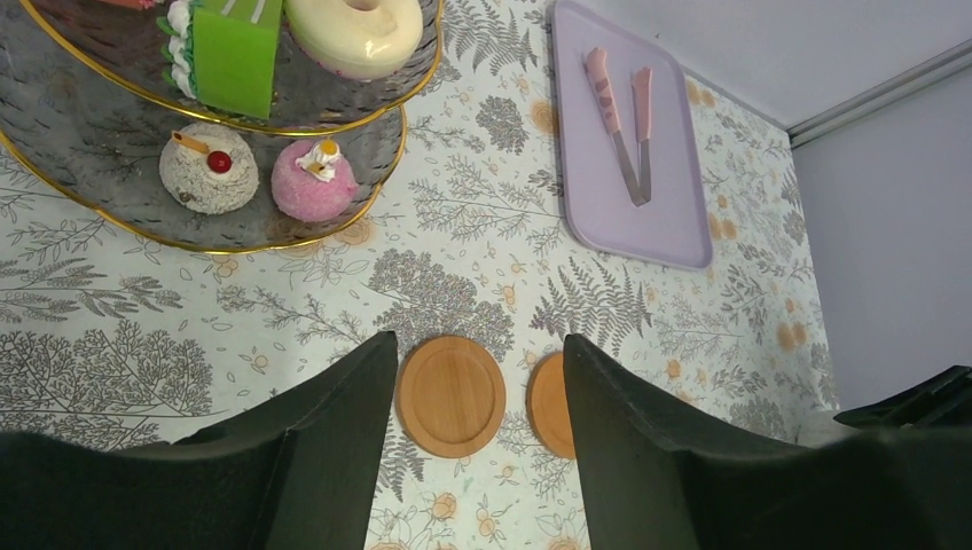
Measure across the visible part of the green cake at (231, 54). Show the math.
True size: about 4.3 cm
Edge pixels: (164, 47), (274, 59)
Size in the image = sqrt((274 - 164)^2 + (59 - 47)^2) = 111 px
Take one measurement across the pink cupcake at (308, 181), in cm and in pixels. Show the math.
True size: about 5.3 cm
Edge pixels: (272, 181), (355, 181)
Size in the image = 355 - 272 = 83 px
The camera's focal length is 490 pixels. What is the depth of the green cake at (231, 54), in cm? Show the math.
Depth = focal length * true size / size in the image = 490 * 4.3 / 111 = 19.0 cm
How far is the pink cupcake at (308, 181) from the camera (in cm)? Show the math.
Depth = focal length * true size / size in the image = 490 * 5.3 / 83 = 31.3 cm
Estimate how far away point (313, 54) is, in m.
0.24
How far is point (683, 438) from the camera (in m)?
0.07
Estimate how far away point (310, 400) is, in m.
0.09
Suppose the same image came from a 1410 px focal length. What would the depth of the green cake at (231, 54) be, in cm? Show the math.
Depth = focal length * true size / size in the image = 1410 * 4.3 / 111 = 54.6 cm
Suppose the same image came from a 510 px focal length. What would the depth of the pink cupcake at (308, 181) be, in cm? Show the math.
Depth = focal length * true size / size in the image = 510 * 5.3 / 83 = 32.6 cm
